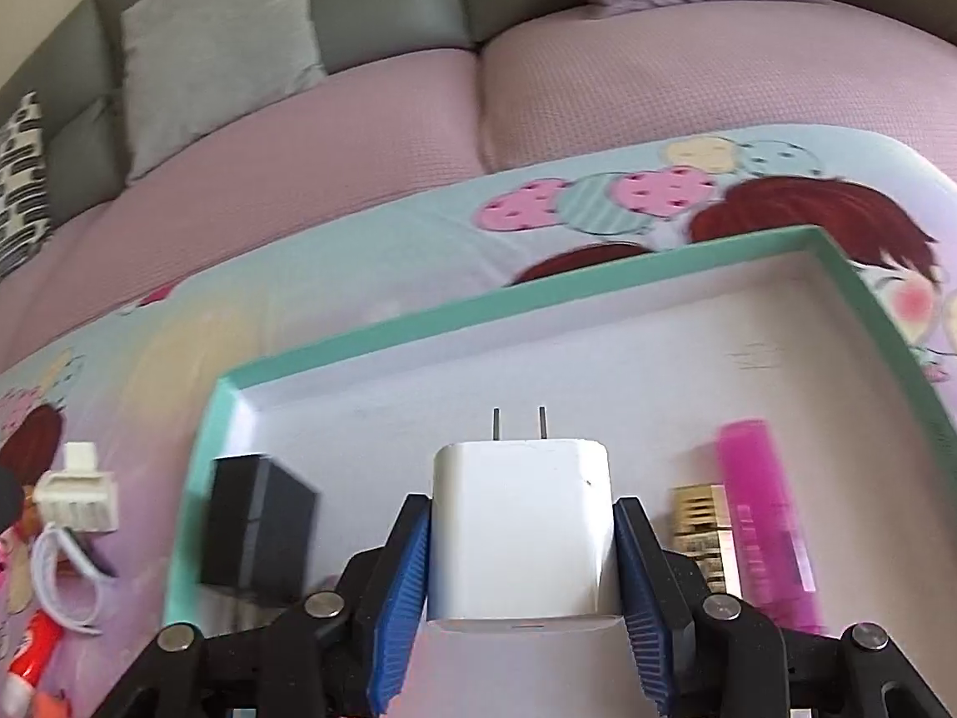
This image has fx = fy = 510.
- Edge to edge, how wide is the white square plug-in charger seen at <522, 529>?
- About 39 millimeters, judging by the image.
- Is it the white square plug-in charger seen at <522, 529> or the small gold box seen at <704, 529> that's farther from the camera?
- The small gold box.
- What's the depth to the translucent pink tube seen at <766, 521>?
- Looks like 147 millimeters.
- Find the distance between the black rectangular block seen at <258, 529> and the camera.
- 157 millimeters.
